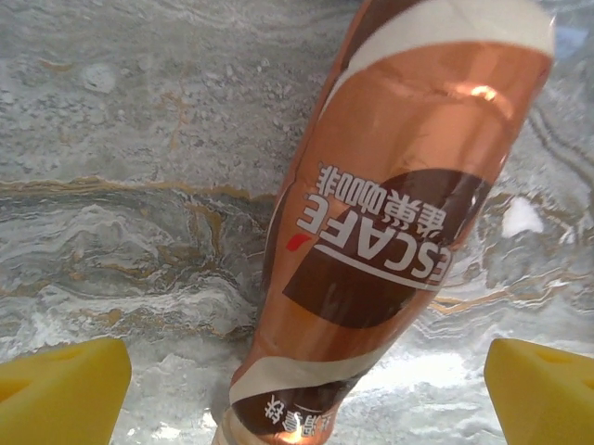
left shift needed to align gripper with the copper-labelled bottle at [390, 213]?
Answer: no
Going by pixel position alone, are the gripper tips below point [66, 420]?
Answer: no
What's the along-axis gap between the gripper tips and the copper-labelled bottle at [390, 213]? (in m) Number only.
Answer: 0.010
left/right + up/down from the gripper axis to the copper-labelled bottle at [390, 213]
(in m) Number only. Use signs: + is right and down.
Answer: (0.020, -0.037)
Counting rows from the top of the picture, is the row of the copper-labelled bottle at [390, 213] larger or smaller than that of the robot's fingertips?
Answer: smaller
